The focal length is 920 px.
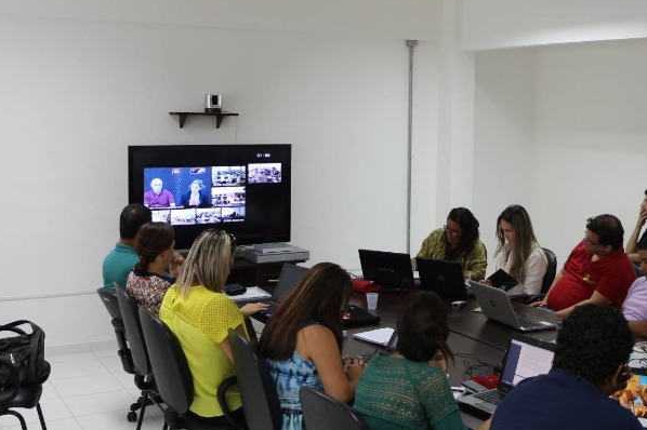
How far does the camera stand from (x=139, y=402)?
570 cm

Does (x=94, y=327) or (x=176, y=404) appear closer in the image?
(x=176, y=404)

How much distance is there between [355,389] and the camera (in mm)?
3526

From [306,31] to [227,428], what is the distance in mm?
4266

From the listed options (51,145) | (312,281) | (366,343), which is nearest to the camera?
(312,281)

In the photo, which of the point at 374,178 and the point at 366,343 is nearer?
the point at 366,343

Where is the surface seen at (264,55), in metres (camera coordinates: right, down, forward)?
(-0.49, -1.33, 7.69)

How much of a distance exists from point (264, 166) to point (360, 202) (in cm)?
108

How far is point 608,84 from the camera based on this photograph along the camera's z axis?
25.6 feet

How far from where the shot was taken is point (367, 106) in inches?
321

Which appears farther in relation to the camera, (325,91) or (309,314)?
(325,91)

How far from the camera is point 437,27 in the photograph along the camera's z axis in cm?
820

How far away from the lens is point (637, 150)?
7533 mm

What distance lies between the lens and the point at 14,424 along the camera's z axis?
18.6ft

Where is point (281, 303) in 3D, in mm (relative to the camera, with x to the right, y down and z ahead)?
(-169, 364, 3867)

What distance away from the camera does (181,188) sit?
7.27m

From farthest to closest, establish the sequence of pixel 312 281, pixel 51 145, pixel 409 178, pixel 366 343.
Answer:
pixel 409 178 → pixel 51 145 → pixel 366 343 → pixel 312 281

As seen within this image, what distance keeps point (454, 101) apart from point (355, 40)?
1.03m

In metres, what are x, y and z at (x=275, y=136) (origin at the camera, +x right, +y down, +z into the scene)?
(-0.40, -0.66, 7.81)

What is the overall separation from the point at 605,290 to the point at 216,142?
3588 millimetres

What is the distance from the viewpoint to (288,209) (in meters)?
7.68

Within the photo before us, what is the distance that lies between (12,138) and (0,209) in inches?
20.5

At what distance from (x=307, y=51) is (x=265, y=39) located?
389 millimetres
